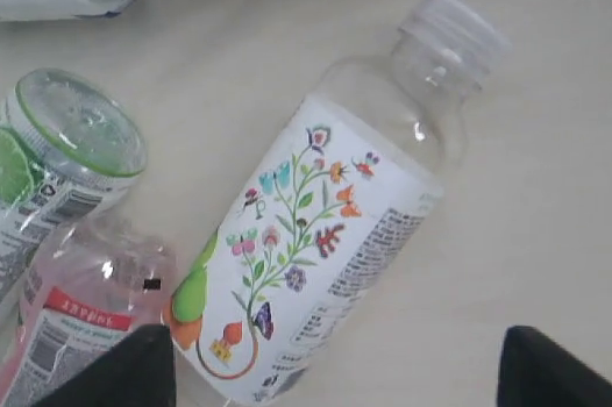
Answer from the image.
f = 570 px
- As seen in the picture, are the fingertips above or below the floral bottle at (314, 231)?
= below
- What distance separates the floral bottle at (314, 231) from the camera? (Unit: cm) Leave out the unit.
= 20.7
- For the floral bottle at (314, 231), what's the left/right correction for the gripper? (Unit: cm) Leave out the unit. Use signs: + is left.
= +0.6
